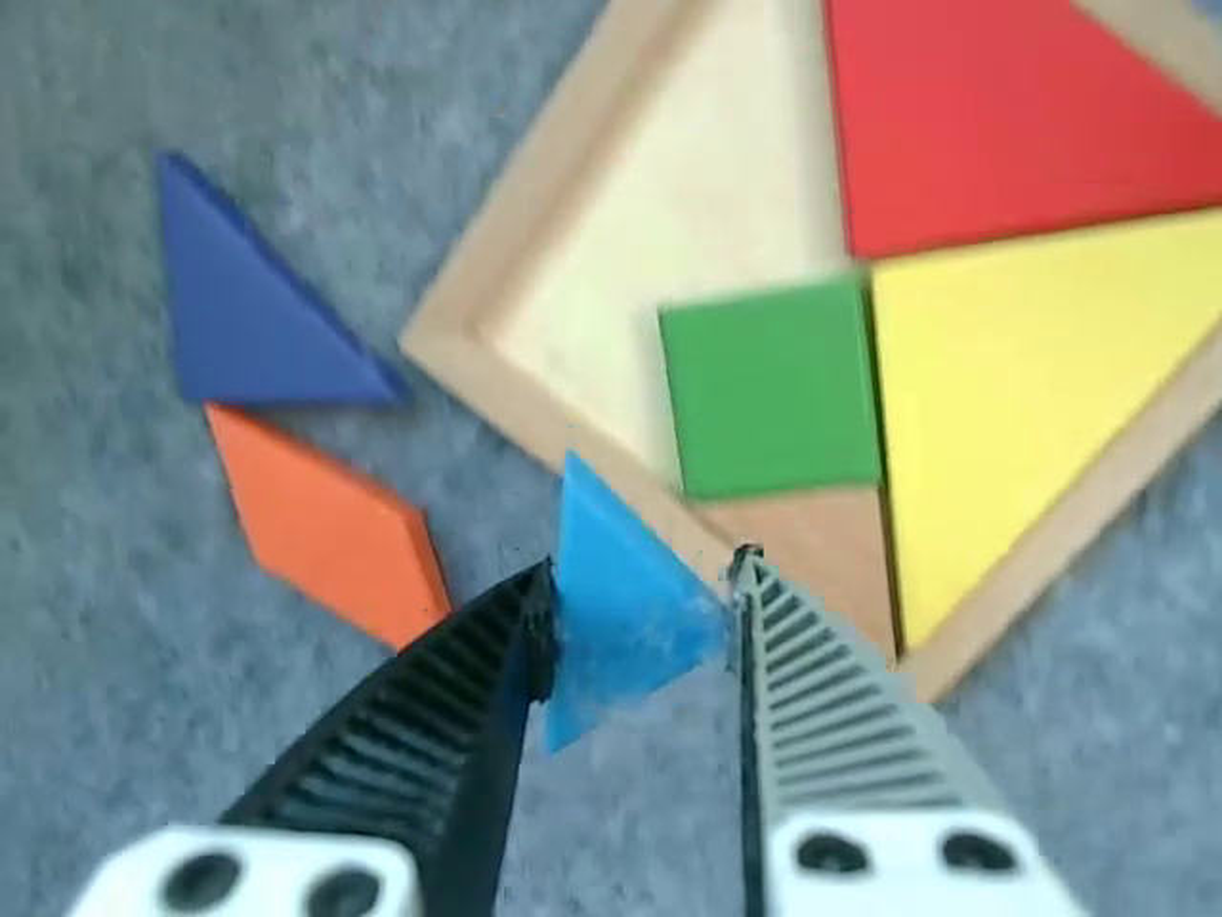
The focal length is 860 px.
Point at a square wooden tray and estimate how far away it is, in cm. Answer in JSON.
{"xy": [520, 195], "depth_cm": 15.6}
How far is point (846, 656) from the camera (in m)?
0.101
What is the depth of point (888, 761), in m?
0.085
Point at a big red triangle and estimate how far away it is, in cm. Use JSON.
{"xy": [995, 115], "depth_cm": 14.0}
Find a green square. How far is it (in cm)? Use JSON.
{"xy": [774, 388], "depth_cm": 15.3}
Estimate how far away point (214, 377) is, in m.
0.173
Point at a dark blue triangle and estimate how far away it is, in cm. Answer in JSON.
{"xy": [239, 308], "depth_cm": 17.0}
